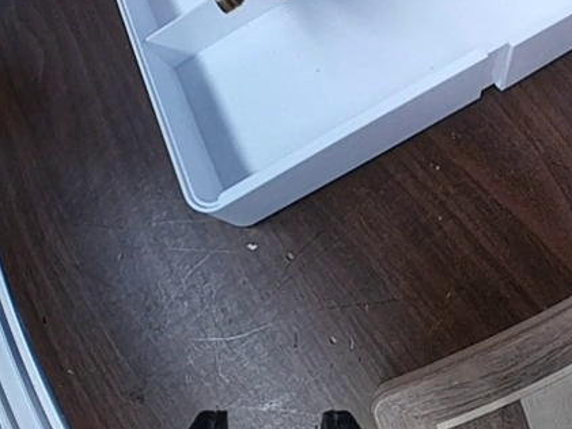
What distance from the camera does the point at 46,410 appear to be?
235 millimetres

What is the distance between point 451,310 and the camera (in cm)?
18.7

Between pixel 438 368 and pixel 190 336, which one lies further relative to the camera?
pixel 190 336

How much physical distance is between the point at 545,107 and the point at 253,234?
0.500 feet

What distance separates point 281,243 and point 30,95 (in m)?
0.219

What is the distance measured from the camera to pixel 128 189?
0.246 metres

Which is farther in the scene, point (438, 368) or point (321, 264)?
point (321, 264)

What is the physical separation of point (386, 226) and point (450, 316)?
4.9 centimetres

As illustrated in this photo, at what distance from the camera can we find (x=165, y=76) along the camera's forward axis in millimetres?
224

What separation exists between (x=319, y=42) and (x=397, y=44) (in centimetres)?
4.0

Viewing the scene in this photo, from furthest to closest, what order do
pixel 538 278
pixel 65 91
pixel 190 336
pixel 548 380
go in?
1. pixel 65 91
2. pixel 190 336
3. pixel 538 278
4. pixel 548 380

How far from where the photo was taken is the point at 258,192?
0.184 m

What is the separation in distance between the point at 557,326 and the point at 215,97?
0.639 ft

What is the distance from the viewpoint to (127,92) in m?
0.260

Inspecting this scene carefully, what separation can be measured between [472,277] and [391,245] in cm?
3.9

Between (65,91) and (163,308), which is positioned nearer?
(163,308)

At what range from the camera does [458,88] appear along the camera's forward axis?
0.579 ft

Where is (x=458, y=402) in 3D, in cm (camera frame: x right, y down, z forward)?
(6.5, 7.1, 15.7)

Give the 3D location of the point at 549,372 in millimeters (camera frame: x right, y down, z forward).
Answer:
(99, 61, 148)

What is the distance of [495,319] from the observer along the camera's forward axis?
18.1cm

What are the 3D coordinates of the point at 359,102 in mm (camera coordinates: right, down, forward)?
(35, -53, 213)

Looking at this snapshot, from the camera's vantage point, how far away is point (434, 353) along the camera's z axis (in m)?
0.186

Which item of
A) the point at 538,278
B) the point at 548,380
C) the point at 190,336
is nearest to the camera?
the point at 548,380
